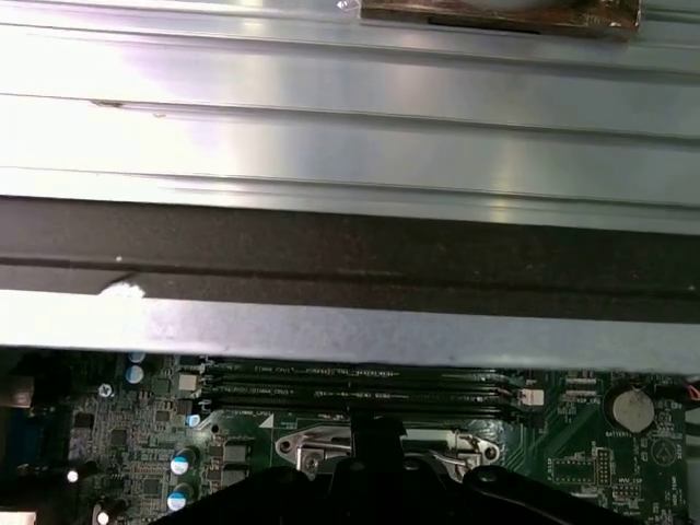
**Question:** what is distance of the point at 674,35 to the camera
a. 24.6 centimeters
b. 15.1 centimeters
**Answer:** a

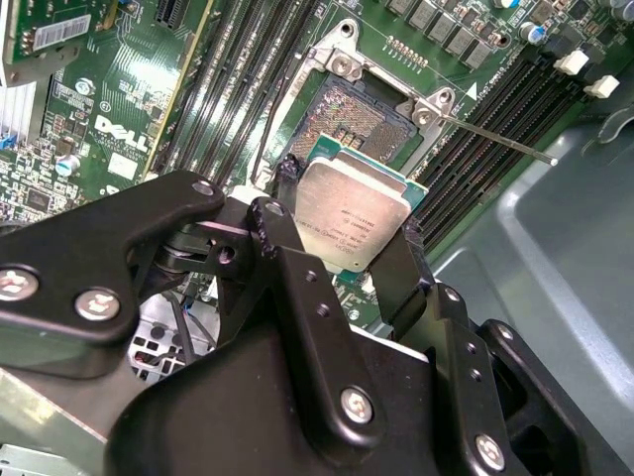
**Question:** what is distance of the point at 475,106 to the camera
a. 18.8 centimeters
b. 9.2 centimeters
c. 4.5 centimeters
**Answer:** a

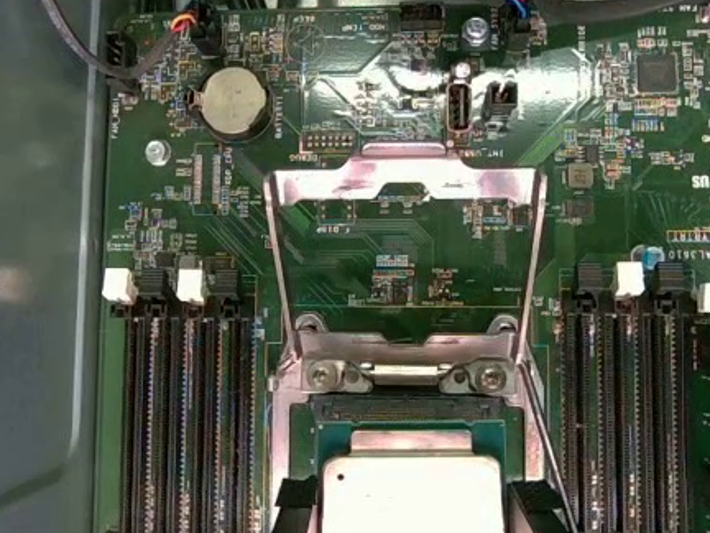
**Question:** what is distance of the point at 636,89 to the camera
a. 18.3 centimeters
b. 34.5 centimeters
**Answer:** a

